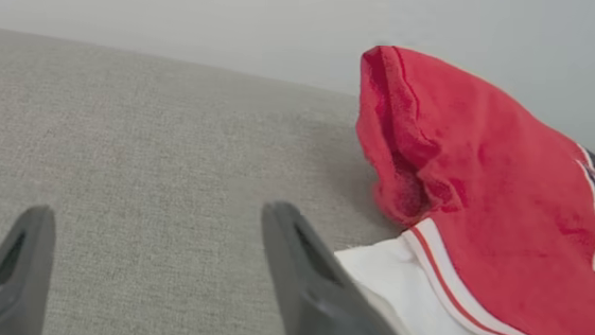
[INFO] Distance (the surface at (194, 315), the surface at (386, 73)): 168 millimeters
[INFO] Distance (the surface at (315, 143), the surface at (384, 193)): 68 millimeters
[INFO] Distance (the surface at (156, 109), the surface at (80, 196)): 105 millimeters
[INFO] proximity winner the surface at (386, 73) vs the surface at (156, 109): the surface at (386, 73)
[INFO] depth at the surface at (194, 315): 235 millimeters
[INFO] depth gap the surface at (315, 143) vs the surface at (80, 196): 93 millimeters
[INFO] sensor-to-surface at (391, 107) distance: 307 millimeters
